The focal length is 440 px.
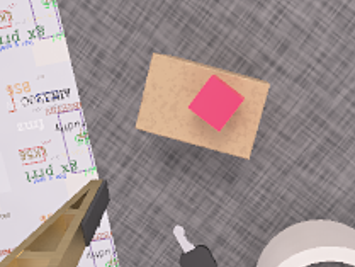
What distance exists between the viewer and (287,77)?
0.295m

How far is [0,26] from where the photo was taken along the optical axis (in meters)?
0.327

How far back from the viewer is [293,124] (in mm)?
300

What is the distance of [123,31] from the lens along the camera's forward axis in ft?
1.022

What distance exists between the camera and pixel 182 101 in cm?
24.6

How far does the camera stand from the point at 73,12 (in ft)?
1.037

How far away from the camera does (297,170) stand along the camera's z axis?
304 millimetres

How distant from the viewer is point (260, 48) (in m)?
0.296
